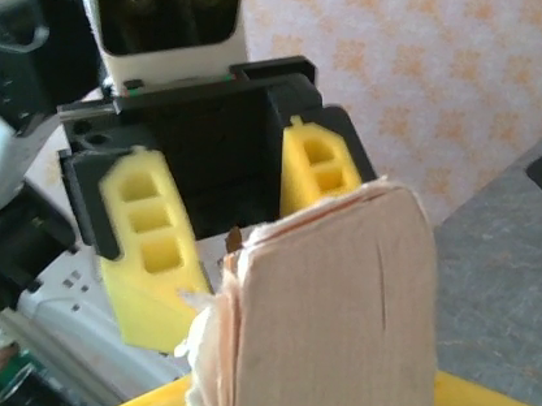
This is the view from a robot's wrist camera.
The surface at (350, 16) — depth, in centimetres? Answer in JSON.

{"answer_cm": 73.2}

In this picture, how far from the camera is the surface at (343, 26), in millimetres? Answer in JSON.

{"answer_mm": 735}

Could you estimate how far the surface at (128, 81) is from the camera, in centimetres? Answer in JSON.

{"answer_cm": 17.8}

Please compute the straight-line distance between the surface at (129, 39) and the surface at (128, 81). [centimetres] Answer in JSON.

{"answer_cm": 2.0}

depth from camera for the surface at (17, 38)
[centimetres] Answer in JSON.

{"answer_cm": 25.6}

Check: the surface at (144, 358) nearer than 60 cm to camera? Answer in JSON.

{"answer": true}

